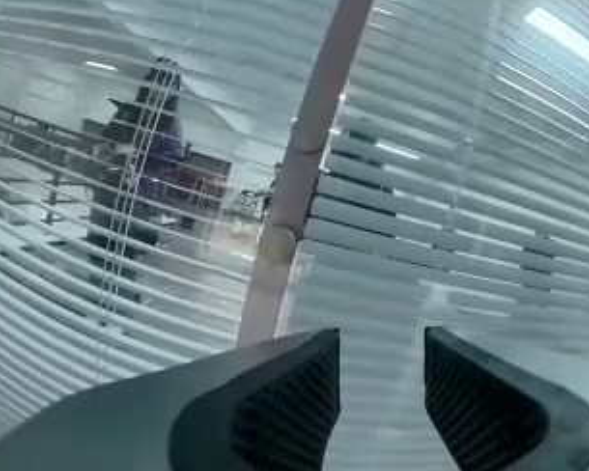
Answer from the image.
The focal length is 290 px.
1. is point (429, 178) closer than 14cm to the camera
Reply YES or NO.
NO.
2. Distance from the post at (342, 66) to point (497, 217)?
~21.9cm.
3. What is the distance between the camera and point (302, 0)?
~23.4cm.
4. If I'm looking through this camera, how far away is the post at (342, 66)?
~22.3cm.
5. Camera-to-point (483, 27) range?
~22.5cm.
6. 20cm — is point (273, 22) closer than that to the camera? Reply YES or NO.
NO.
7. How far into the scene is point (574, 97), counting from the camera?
~23.3cm.
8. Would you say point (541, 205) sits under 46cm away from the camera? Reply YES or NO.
YES.
